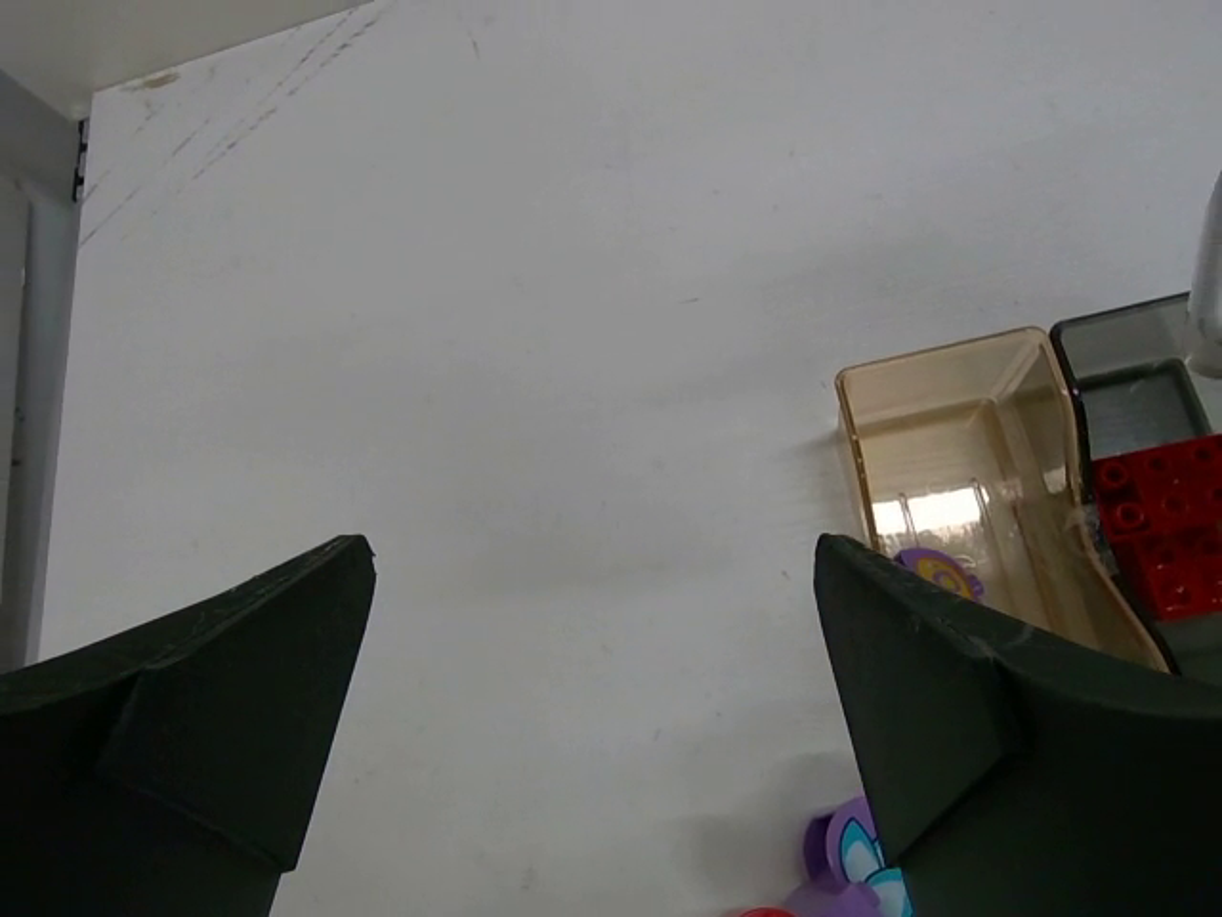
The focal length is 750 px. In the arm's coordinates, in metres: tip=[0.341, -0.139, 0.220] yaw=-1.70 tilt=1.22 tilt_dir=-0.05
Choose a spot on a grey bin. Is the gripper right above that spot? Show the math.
Grey bin: at (1146, 344)
Where the gripper would land: (702, 644)
Error right in the picture ≈ 0.192 m
Error up in the picture ≈ 0.113 m
Picture right, in the arm's axes = (cos(yaw), sin(yaw)) = (cos(-1.70), sin(-1.70)) = (-0.129, -0.992)
Picture up, in the arm's axes = (-sin(yaw), cos(yaw)) = (0.992, -0.129)
Move = error right * picture right + error up * picture up = 0.192 * (-0.129, -0.992) + 0.113 * (0.992, -0.129) = (0.087, -0.205) m
New position = tip + move = (0.341, -0.139) + (0.087, -0.205) = (0.428, -0.344) m
Distance to move = sqrt(0.087^2 + (-0.205)^2) = 0.223 m
Lined up (within 0.02 m)? 0.223 >= 0.02, so no
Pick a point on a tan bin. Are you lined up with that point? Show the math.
Tan bin: at (946, 354)
Where the gripper would land: (702, 644)
Error right in the picture ≈ 0.105 m
Error up in the picture ≈ 0.100 m
Picture right, in the arm's axes = (cos(yaw), sin(yaw)) = (cos(-1.70), sin(-1.70)) = (-0.129, -0.992)
Picture up, in the arm's axes = (-sin(yaw), cos(yaw)) = (0.992, -0.129)
Move = error right * picture right + error up * picture up = 0.105 * (-0.129, -0.992) + 0.100 * (0.992, -0.129) = (0.086, -0.117) m
New position = tip + move = (0.341, -0.139) + (0.086, -0.117) = (0.427, -0.256) m
Distance to move = sqrt(0.086^2 + (-0.117)^2) = 0.145 m
Lined up (within 0.02 m)? 0.145 >= 0.02, so no
